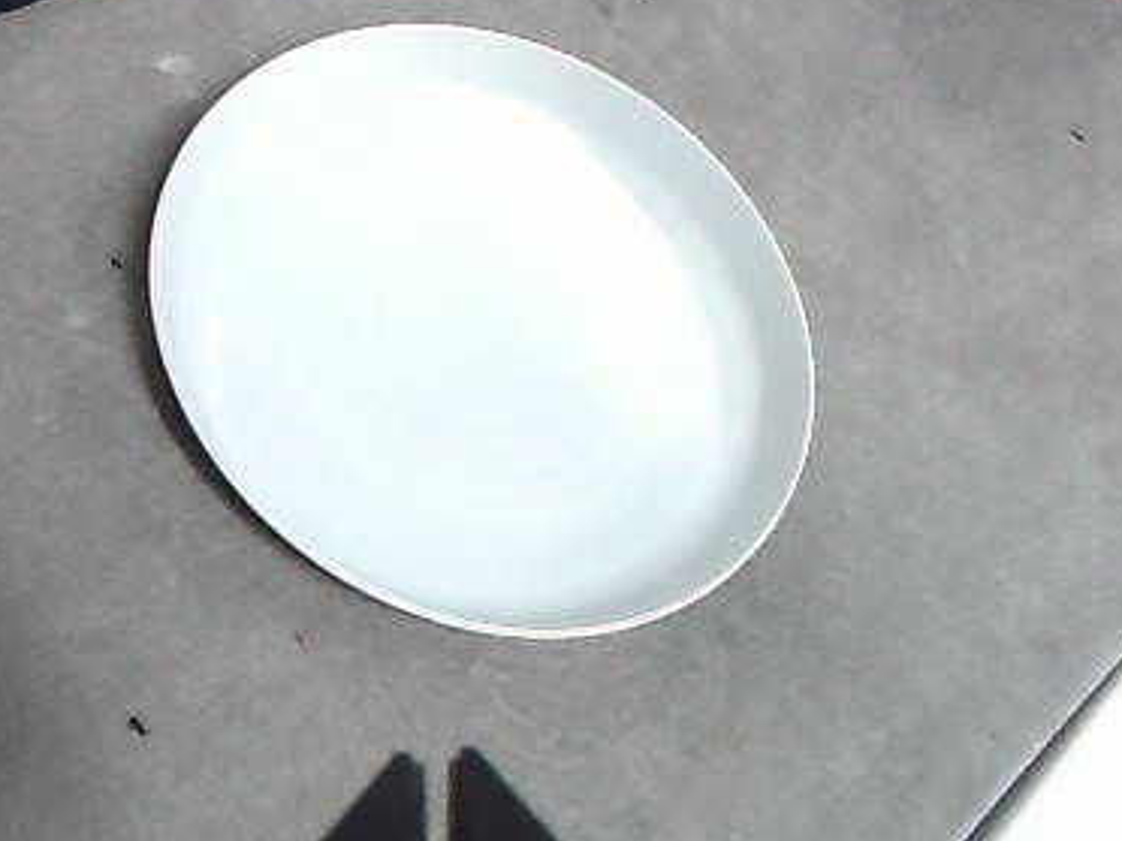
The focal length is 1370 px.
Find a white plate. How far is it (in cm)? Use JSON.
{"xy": [481, 324], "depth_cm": 38.0}
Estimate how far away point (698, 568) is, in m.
0.358
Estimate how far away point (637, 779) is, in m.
0.342
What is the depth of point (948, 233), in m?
0.456
